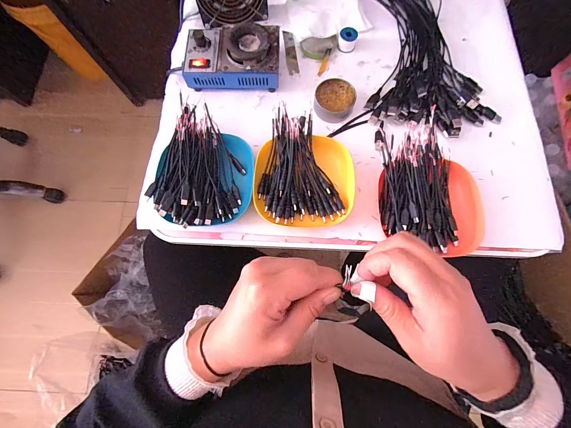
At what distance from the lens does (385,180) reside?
0.38m

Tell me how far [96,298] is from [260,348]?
25.48 inches

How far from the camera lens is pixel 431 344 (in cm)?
18.7

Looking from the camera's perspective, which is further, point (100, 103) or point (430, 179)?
point (100, 103)

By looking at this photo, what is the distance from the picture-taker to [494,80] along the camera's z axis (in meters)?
0.44

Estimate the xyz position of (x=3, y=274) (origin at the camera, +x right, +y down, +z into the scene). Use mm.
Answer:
(-945, 202, 913)

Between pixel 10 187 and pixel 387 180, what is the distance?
1095 millimetres

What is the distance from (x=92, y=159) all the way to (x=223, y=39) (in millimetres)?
867

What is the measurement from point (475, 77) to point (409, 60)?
0.365ft

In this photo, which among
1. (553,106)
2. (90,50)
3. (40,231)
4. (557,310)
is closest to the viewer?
(557,310)

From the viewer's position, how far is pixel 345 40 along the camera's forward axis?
46.7 cm

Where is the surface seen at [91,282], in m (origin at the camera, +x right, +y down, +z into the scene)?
(-0.463, 0.163, 0.650)

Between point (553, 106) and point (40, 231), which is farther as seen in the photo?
point (40, 231)

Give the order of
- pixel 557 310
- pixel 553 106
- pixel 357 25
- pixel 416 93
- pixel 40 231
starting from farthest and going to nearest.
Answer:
pixel 40 231 → pixel 553 106 → pixel 557 310 → pixel 357 25 → pixel 416 93

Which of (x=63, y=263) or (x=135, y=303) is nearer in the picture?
(x=135, y=303)

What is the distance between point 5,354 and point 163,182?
1011mm

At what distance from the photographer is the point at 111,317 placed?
0.62 m

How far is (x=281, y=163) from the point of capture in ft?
1.26

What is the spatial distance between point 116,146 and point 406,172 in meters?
1.10

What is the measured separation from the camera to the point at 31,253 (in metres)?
0.96

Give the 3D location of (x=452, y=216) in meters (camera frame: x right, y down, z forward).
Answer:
(0.231, 0.004, 0.377)

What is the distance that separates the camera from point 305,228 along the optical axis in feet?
1.27

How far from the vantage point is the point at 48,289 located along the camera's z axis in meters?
1.03
